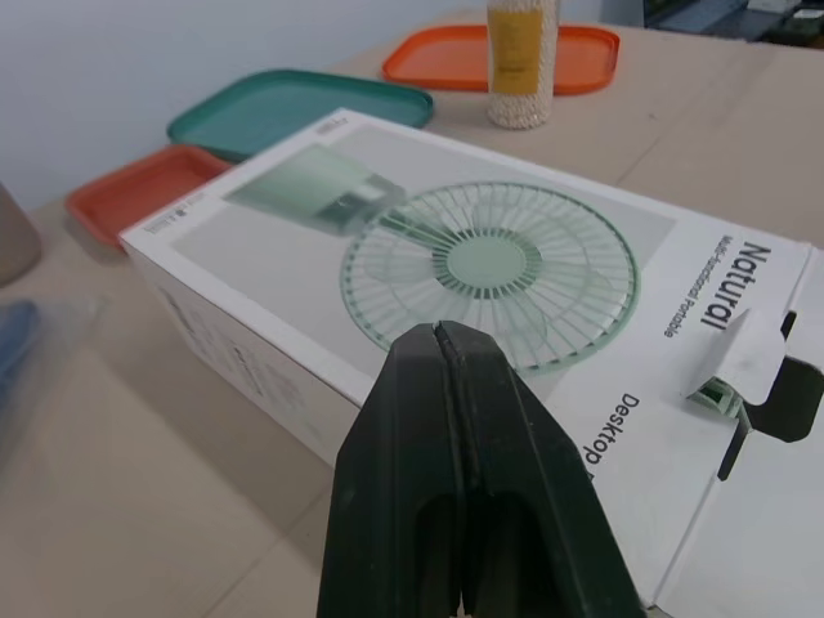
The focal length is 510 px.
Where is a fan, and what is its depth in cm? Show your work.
Pixel: (519, 263)
Edges: (349, 248), (634, 298)
Size in pixels = √((634 − 349)² + (298 − 248)²) = 289 px
Real size ≈ 11.1 cm
Depth = focal length × real size / size in pixels = 510 × 11.1 / 289 = 19.6 cm
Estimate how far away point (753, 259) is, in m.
0.185
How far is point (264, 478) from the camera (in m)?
0.241
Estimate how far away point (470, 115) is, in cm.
48.3
